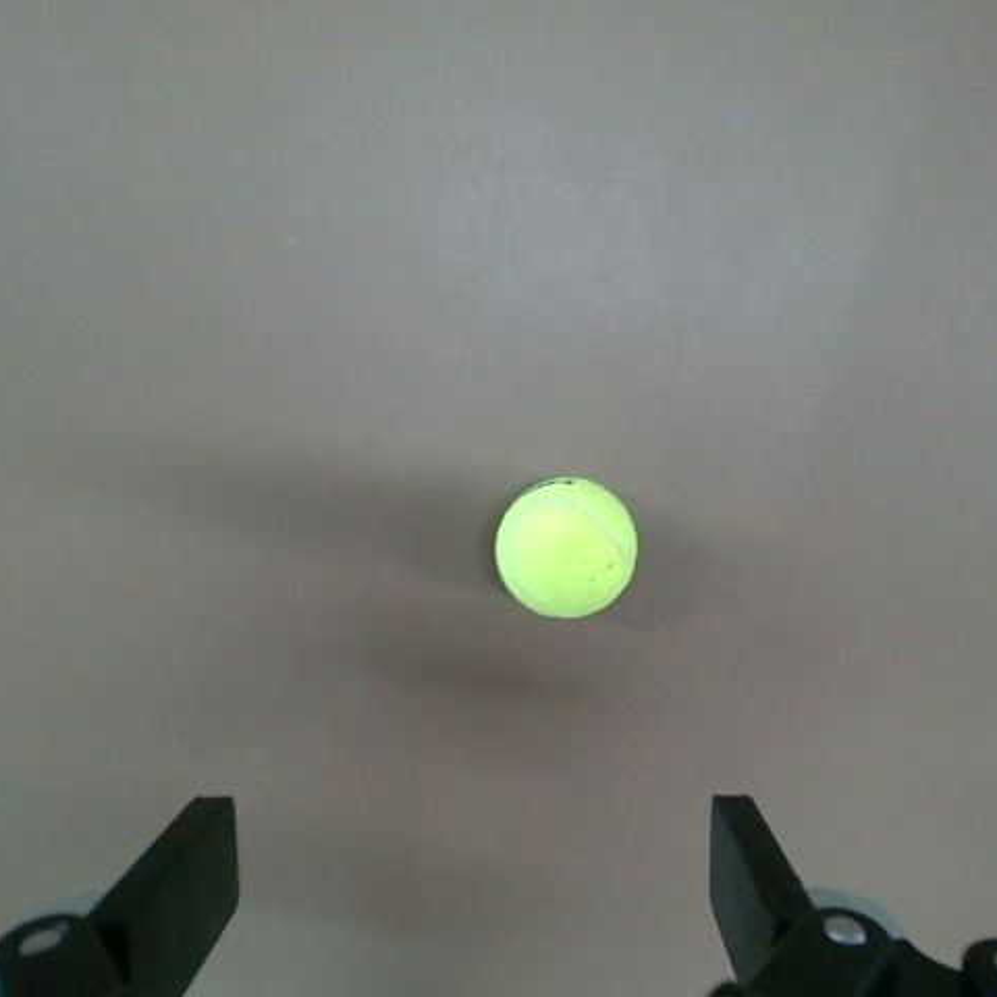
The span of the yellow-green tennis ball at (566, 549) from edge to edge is 2.5in.
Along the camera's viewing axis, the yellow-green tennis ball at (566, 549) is 14.2in out.
